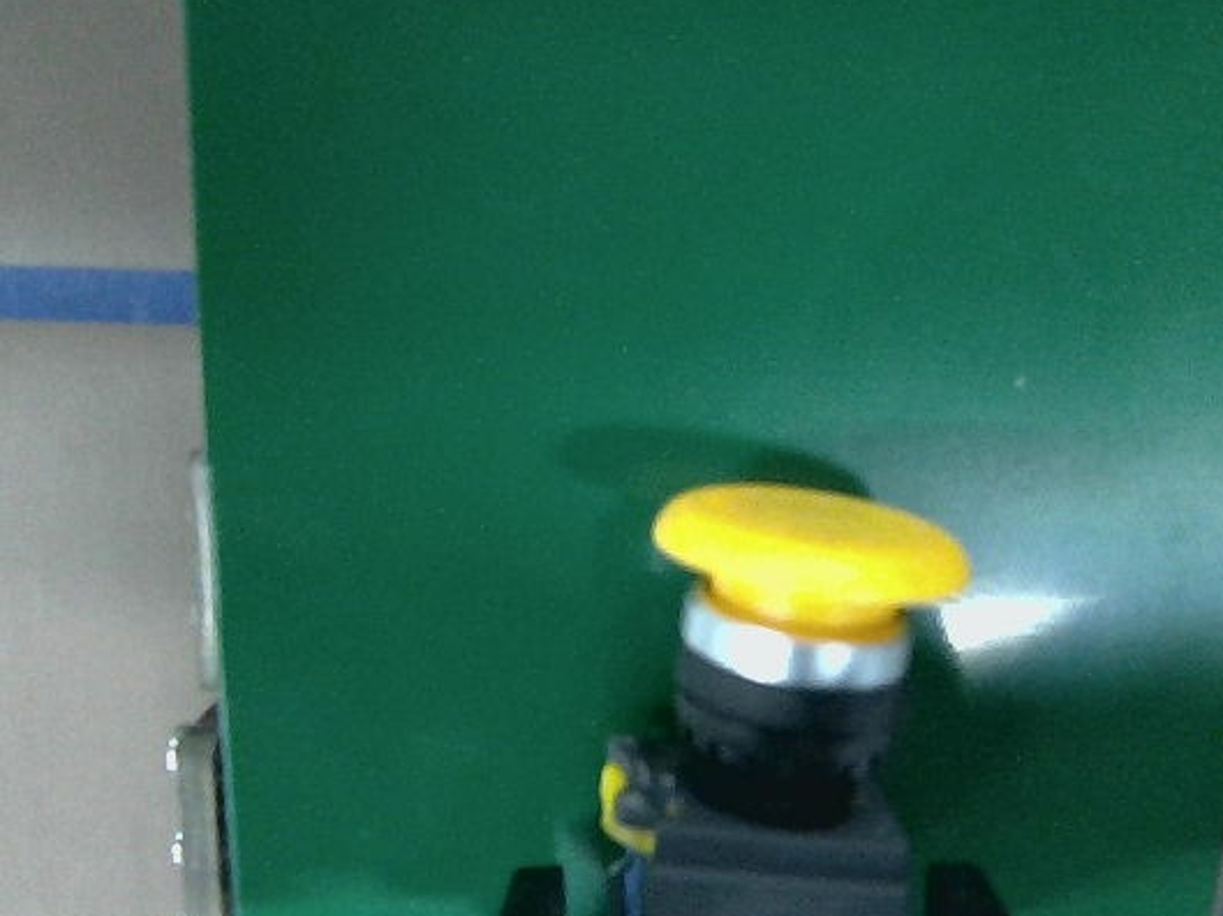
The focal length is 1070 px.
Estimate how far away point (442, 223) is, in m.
0.136
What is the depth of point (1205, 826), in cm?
16.3
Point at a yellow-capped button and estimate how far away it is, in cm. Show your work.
Location: (801, 560)
Edge pixels: (655, 531), (954, 591)
Size in pixels = √((954 - 655)² + (591 - 531)²) = 305 px
Real size ≈ 3.9 cm
Distance from the camera = focal length × real size / size in pixels = 1070 × 3.9 / 305 = 13.7 cm
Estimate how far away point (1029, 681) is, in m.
0.156
